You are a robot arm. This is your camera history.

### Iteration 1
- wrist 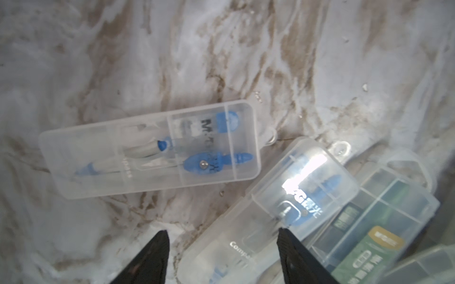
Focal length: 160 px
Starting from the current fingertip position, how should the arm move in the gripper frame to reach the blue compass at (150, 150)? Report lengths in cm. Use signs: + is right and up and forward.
[-4.8, +4.1, +2.8]

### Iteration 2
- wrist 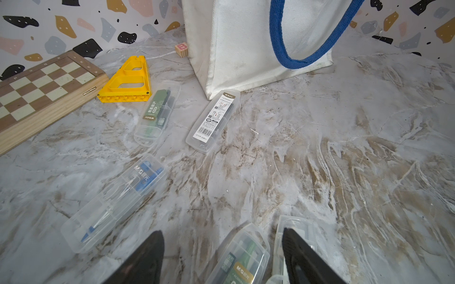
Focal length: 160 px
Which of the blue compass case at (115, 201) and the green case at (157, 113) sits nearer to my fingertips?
blue compass case
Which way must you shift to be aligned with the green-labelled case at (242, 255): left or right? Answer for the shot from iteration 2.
right
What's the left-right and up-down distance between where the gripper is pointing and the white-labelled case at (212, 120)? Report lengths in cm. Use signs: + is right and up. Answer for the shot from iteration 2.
[-1.9, +0.7]

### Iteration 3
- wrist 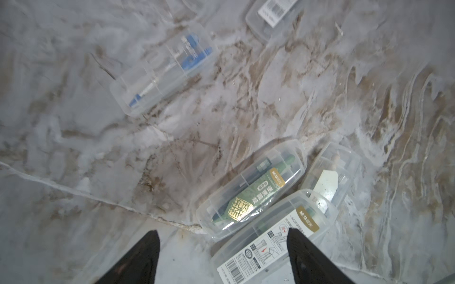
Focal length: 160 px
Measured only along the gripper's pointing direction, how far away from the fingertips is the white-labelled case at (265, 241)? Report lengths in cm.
4.0

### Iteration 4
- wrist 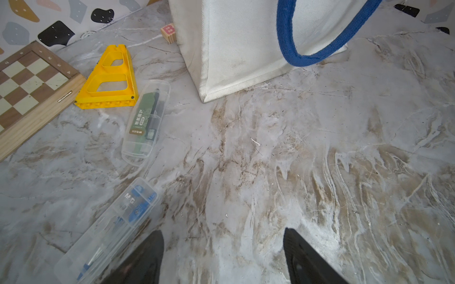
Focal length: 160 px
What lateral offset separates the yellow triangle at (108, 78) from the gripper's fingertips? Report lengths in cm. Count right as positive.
-20.6

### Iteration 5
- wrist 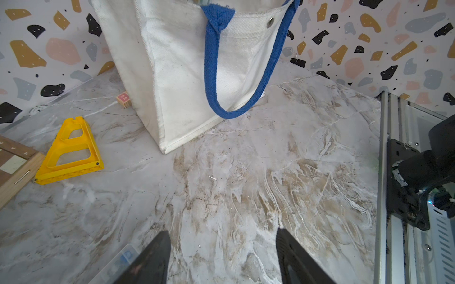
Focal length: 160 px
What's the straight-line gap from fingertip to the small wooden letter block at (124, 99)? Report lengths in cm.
39.2
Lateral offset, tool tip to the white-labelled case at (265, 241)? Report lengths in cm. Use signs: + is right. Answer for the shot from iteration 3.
+4.1
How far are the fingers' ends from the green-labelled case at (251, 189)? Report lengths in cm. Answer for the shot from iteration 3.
8.3
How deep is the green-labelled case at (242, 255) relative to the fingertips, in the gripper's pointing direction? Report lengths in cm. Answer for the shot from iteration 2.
4.4
